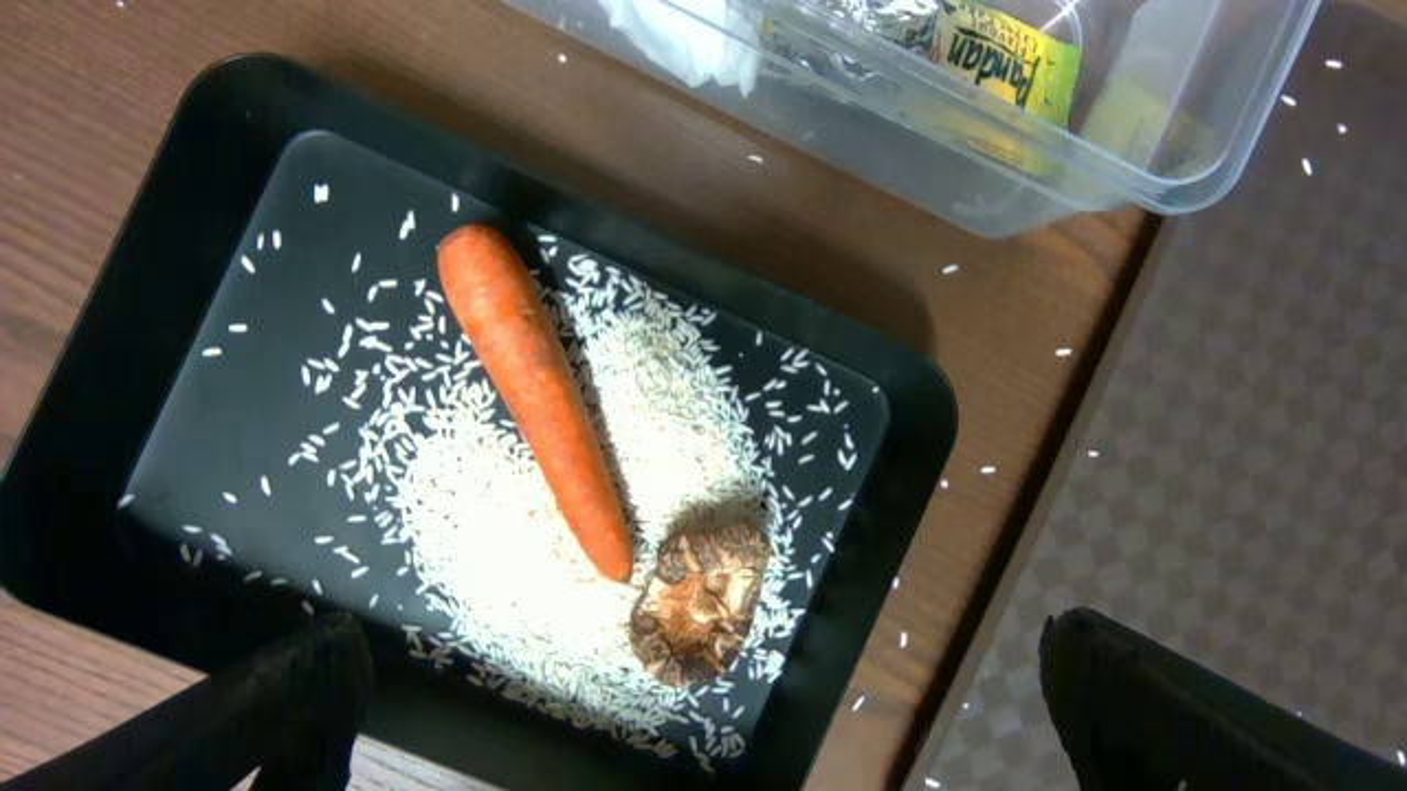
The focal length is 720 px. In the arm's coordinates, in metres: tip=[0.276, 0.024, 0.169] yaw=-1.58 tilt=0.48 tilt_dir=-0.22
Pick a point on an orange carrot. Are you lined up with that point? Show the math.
Orange carrot: pixel (491, 293)
Where the gripper would land: (652, 493)
Gap right in the picture ≈ -0.056 m
Gap up in the picture ≈ 0.070 m
Picture right, in the arm's axes = (cos(yaw), sin(yaw)) = (cos(-1.58), sin(-1.58)) = (-0.009, -1.000)
Picture up, in the arm's axes = (-sin(yaw), cos(yaw)) = (1.000, -0.009)
Move = gap right * picture right + gap up * picture up = -0.056 * (-0.009, -1.000) + 0.070 * (1.000, -0.009) = (0.071, 0.055) m
New position = tip + move = (0.276, 0.024) + (0.071, 0.055) = (0.347, 0.079) m
Length of the move = sqrt(0.071^2 + 0.055^2) = 0.090 m
Lined up (within 0.02 m)? 0.090 >= 0.02, so no
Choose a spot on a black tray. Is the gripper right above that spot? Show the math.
Black tray: pixel (139, 394)
Where the gripper would land: (652, 493)
Gap right in the picture ≈ -0.179 m
Gap up in the picture ≈ 0.035 m
Picture right, in the arm's axes = (cos(yaw), sin(yaw)) = (cos(-1.58), sin(-1.58)) = (-0.009, -1.000)
Picture up, in the arm's axes = (-sin(yaw), cos(yaw)) = (1.000, -0.009)
Move = gap right * picture right + gap up * picture up = -0.179 * (-0.009, -1.000) + 0.035 * (1.000, -0.009) = (0.037, 0.179) m
New position = tip + move = (0.276, 0.024) + (0.037, 0.179) = (0.313, 0.203) m
Length of the move = sqrt(0.037^2 + 0.179^2) = 0.183 m
Lined up (within 0.02 m)? 0.183 >= 0.02, so no
